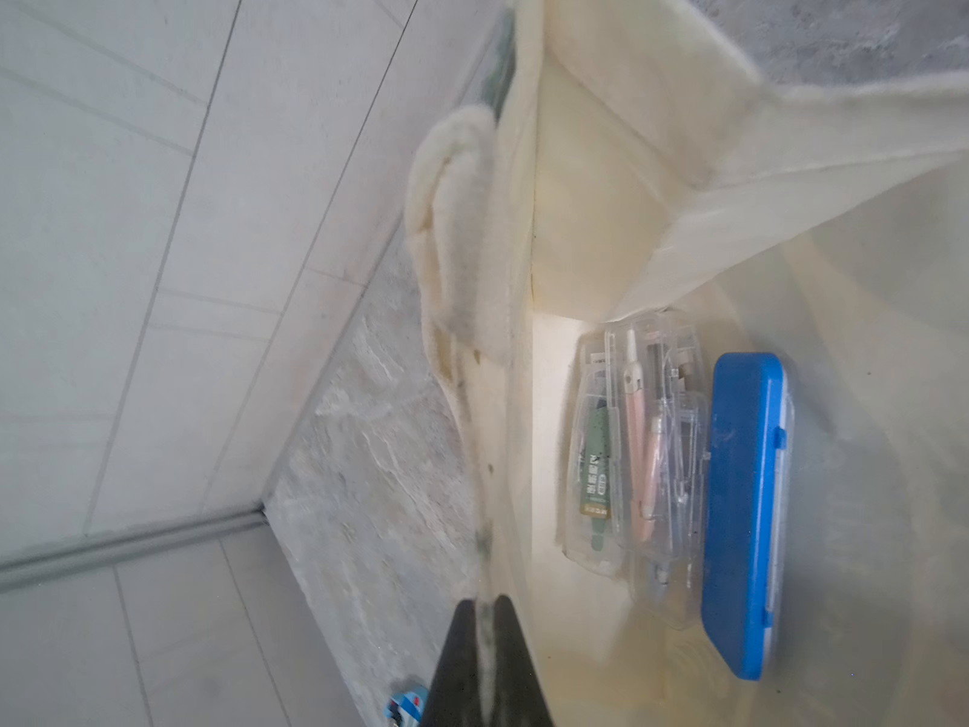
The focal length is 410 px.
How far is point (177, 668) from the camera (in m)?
0.461
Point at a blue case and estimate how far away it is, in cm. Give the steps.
Location: (751, 402)
Endpoints: (735, 674), (753, 353)
Apparent span = √((753 − 735)² + (674 − 353)²) = 322 px
Physical span ≈ 18.0 cm
Depth = focal length × physical span / apparent span = 410 × 18.0 / 322 = 22.9 cm
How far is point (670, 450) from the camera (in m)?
0.266
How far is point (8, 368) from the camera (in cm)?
35.4
